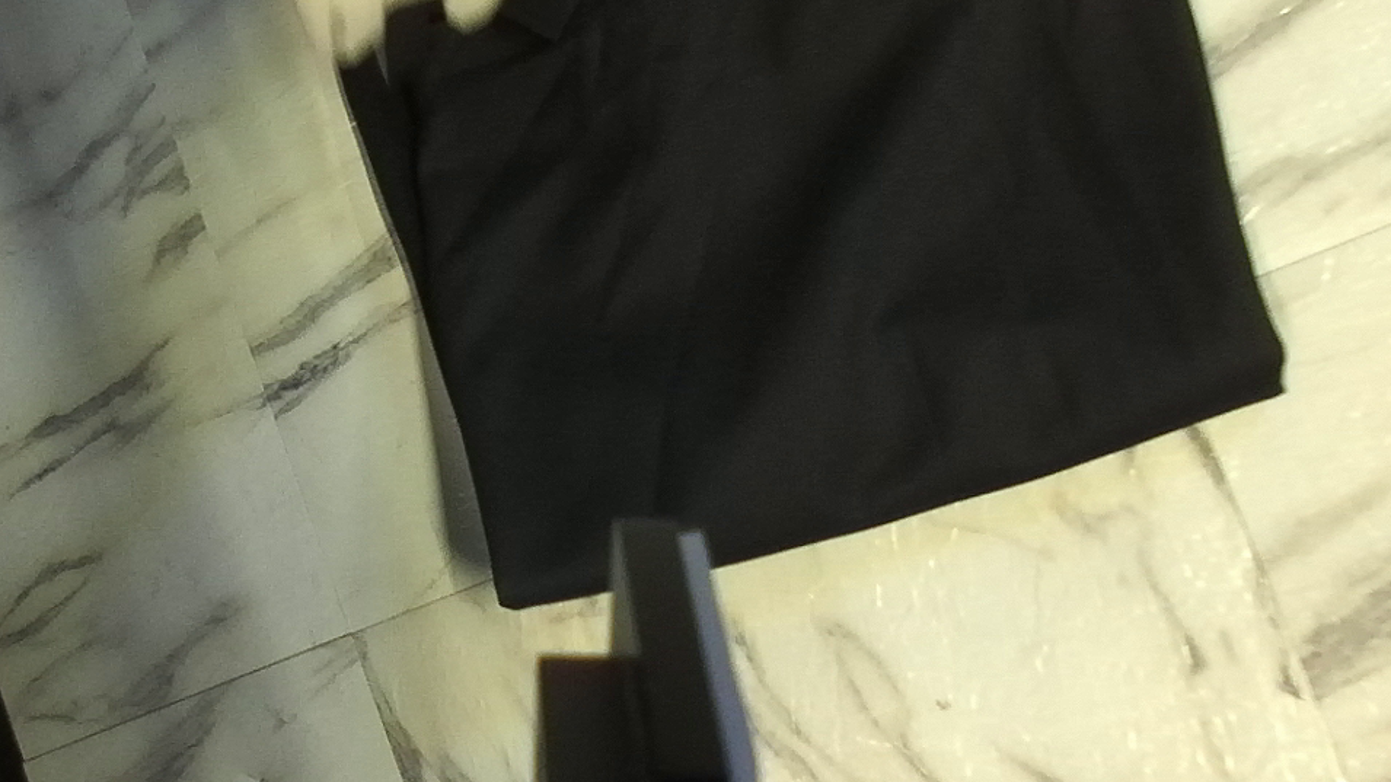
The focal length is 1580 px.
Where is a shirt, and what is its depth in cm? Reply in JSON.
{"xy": [854, 257], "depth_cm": 52.8}
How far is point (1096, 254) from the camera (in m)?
0.507
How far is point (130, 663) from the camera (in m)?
0.636
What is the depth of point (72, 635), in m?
0.644
